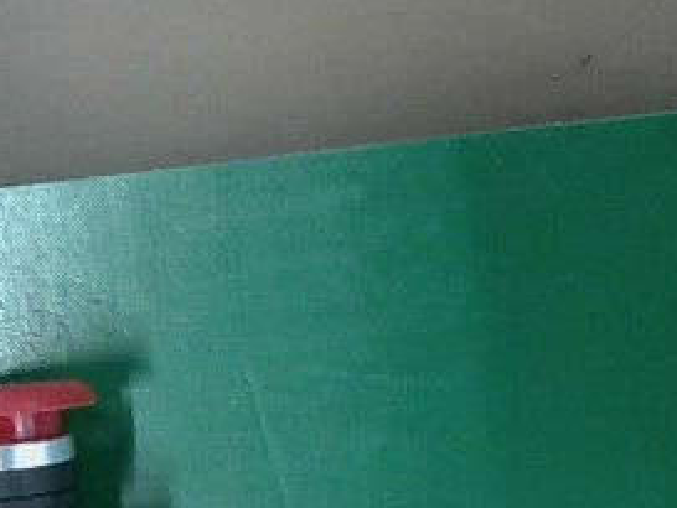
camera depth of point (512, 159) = 27 cm
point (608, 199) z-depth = 27 cm
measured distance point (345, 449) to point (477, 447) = 3 cm
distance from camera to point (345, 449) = 27 cm
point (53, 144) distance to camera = 35 cm
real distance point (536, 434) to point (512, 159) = 6 cm
